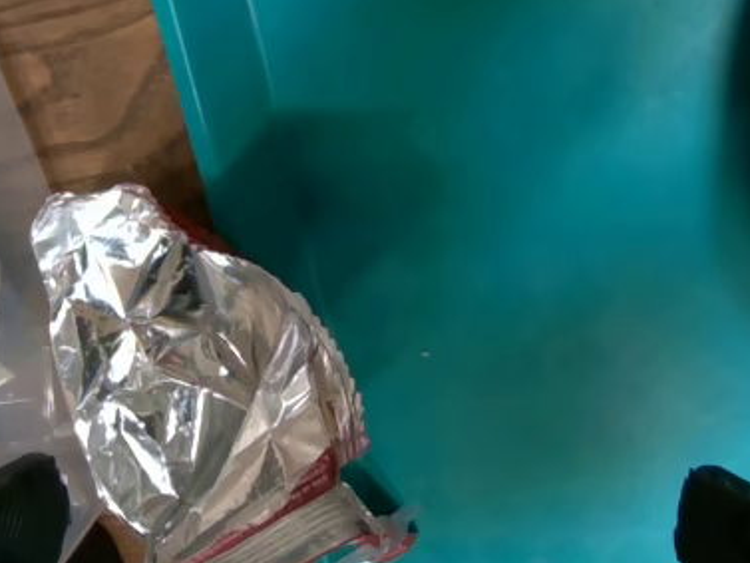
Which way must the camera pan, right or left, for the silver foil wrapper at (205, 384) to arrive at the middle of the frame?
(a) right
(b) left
b
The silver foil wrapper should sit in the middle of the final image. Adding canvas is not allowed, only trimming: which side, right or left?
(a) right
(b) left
a
